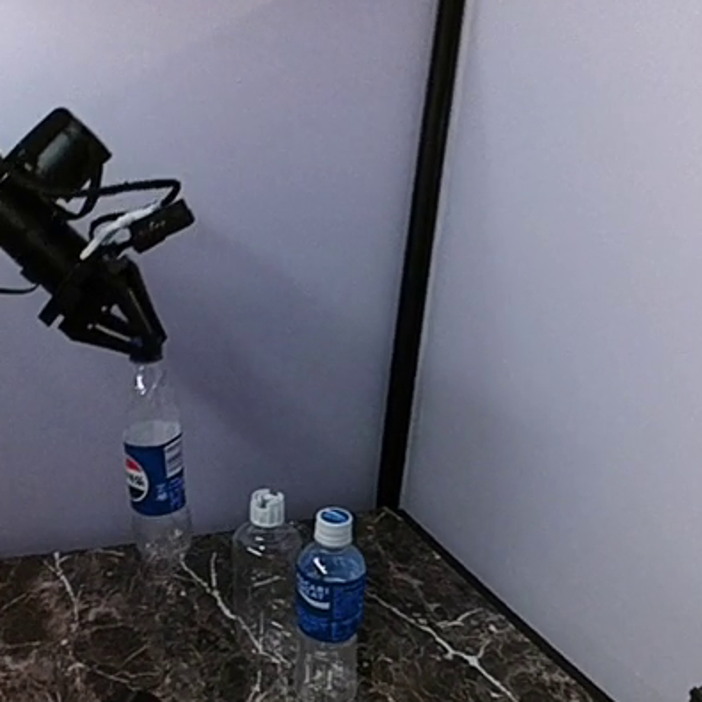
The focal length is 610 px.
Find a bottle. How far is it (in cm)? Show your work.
Position in the image: (331, 566)
Edges: (296, 608), (362, 609)
Apparent size = √((362 − 296)² + (609 − 608)²) = 66 px
True size ≈ 5.8 cm
Distance = focal length × true size / apparent size = 610 × 5.8 / 66 = 53.6 cm
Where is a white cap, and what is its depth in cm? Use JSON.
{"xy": [335, 521], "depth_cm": 49.7}
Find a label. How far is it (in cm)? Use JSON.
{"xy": [157, 489], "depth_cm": 53.8}
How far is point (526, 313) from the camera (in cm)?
71.4
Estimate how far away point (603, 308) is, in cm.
61.0
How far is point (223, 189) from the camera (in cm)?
71.3
